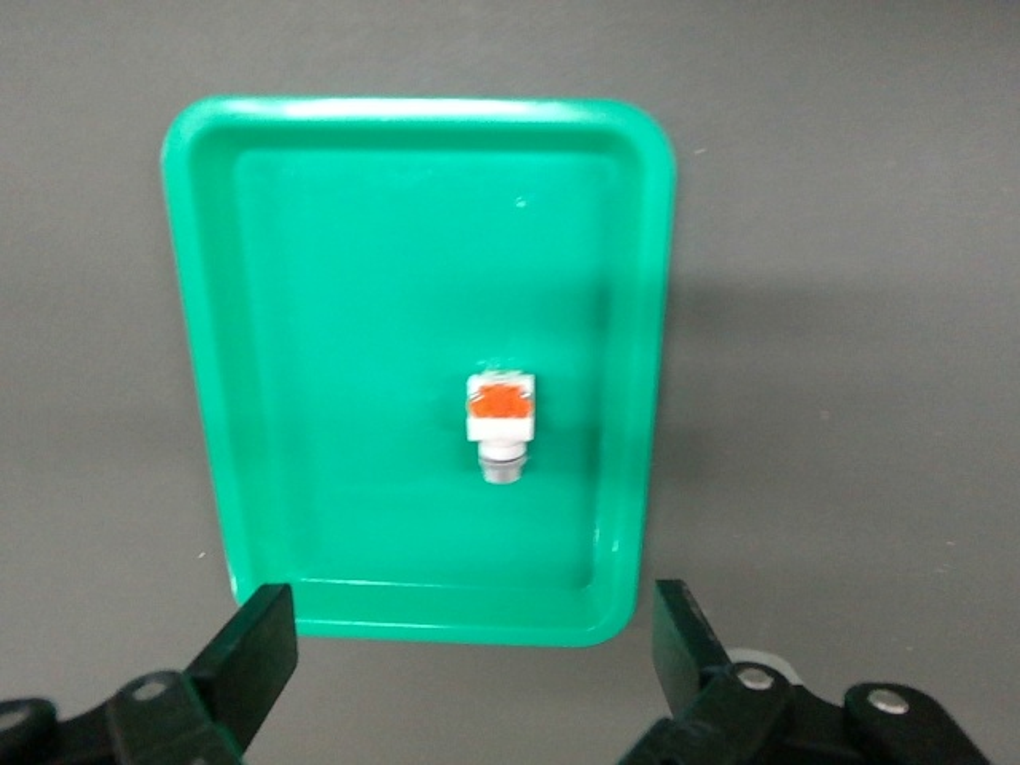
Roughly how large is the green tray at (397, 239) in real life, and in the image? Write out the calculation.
Real size: about 33.2 cm
Edge pixels: (415, 640), (419, 100)
Size in pixels = sqrt((419 - 415)^2 + (640 - 100)^2) = 540 px
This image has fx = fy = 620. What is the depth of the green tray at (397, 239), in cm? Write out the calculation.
Depth = focal length * real size / size in pixels = 620 * 33.2 / 540 = 38.1 cm
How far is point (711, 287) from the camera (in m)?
0.357
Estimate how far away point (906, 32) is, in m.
0.310
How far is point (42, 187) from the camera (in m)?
0.352
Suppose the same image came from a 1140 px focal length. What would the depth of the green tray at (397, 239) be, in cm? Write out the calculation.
Depth = focal length * real size / size in pixels = 1140 * 33.2 / 540 = 70.1 cm
